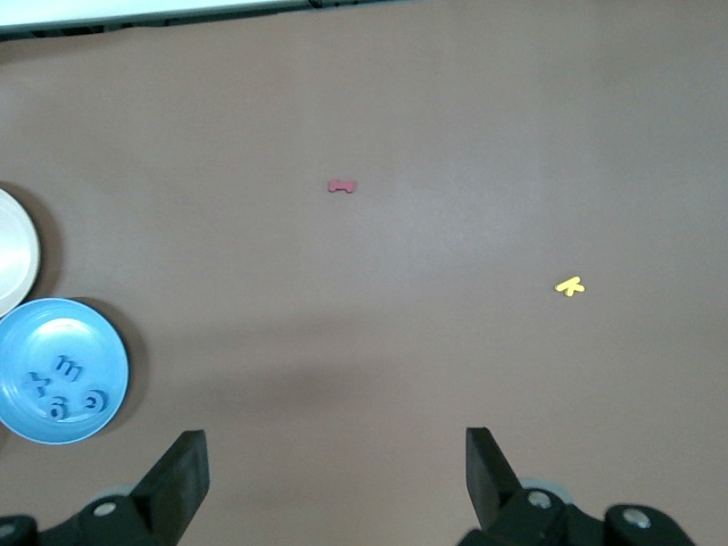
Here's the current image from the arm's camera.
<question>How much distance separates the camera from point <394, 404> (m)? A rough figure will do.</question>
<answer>~0.60 metres</answer>
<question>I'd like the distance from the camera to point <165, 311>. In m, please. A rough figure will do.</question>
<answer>~0.61 metres</answer>
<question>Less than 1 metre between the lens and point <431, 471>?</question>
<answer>Yes</answer>
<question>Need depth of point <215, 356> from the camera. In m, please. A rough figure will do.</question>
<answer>~0.61 metres</answer>
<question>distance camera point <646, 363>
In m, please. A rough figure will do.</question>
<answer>~0.59 metres</answer>
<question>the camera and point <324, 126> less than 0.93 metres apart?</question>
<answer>Yes</answer>
